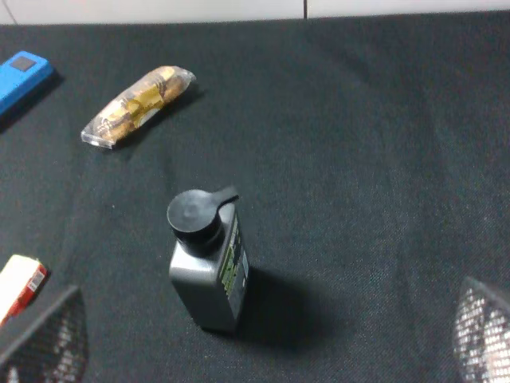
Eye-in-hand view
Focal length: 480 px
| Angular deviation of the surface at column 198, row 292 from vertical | 1 degree |
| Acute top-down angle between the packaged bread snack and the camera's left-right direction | 41 degrees |
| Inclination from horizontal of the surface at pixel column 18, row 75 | 2 degrees |
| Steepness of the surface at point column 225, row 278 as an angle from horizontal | 89 degrees |
